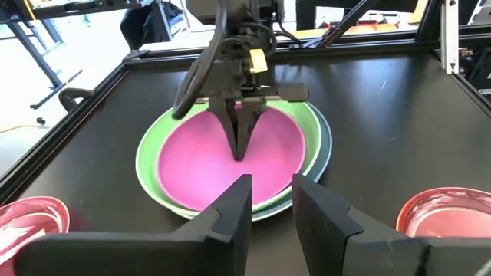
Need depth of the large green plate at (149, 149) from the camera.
33.6 centimeters
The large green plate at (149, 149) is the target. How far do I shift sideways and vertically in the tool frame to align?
left 14.4 centimeters, down 7.1 centimeters
